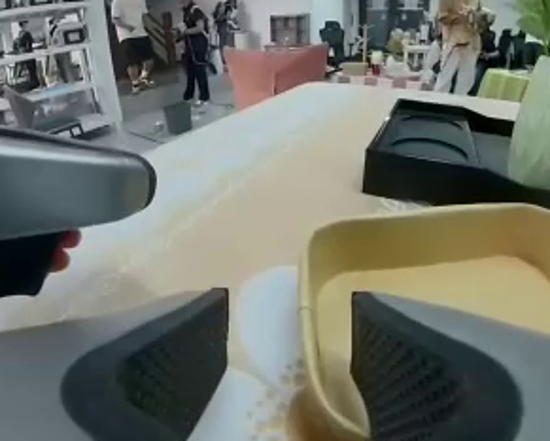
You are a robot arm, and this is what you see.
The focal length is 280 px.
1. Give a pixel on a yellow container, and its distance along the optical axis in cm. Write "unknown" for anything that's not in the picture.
(509, 298), 14.5 cm
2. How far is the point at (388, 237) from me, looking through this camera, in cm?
16.4 cm
